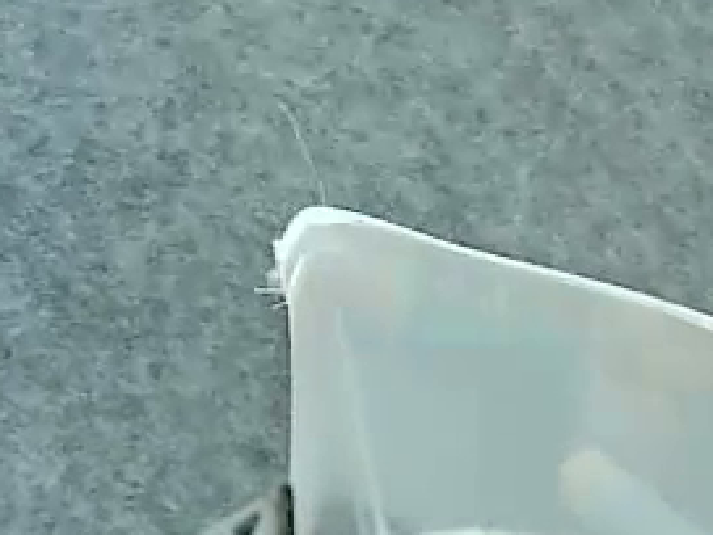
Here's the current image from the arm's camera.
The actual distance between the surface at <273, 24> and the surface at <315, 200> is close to 4.6 cm.
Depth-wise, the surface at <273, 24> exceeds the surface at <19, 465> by 4.3 cm.
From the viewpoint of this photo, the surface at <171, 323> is 26.3 cm away.
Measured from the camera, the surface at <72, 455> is 25.2 cm away.
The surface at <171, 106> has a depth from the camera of 28.2 cm.
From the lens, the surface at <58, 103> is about 28.0 cm away.
